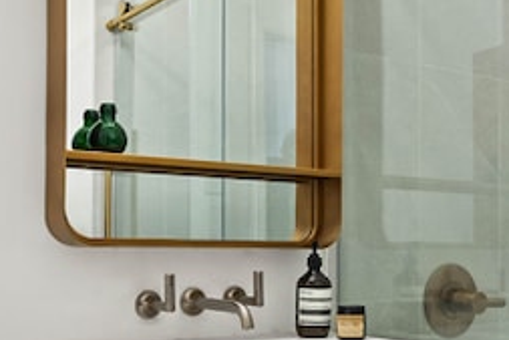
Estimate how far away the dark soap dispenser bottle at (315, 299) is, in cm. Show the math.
Opposite edges: (314, 248), (314, 338)
Real span ≈ 18.7 cm
Span in the image = 338 - 248 = 90 px
Focal length ≈ 920 px
Depth = focal length * real span / span in the image = 920 * 18.7 / 90 = 191.2 cm
